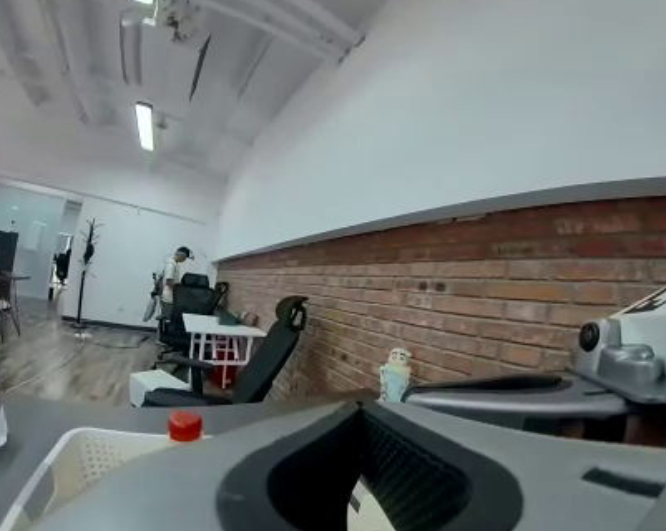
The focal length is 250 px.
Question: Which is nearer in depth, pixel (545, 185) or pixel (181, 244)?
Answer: pixel (545, 185)

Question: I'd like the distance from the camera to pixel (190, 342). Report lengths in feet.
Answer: 8.1

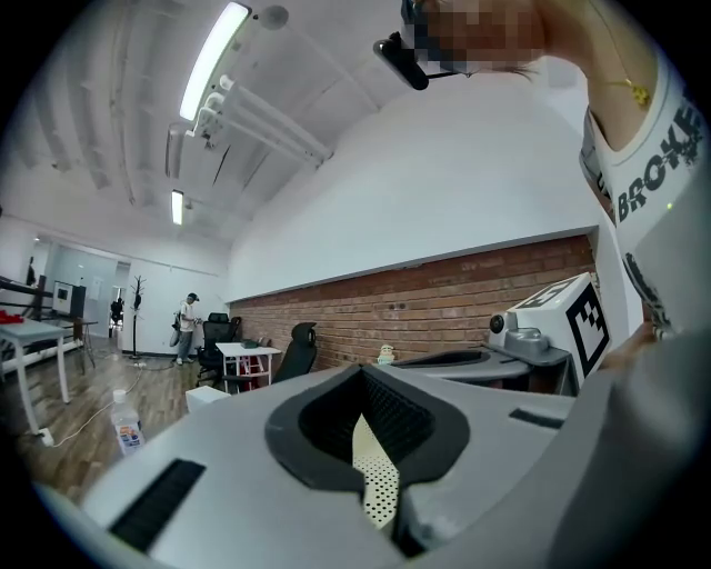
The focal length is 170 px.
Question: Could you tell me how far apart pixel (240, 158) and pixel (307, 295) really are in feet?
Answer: 7.4

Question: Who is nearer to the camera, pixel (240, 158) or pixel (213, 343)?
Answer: pixel (240, 158)

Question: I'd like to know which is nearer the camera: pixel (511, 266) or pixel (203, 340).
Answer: pixel (511, 266)

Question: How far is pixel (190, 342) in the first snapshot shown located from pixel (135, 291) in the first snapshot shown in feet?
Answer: 7.7

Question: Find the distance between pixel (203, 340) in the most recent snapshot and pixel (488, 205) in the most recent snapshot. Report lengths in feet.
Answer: 12.5

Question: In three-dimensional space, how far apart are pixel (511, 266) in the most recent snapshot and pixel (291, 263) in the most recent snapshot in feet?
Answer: 5.7

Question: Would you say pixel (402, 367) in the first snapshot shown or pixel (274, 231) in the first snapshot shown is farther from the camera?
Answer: pixel (274, 231) in the first snapshot shown

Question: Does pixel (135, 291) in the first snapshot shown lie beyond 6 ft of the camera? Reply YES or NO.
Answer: YES

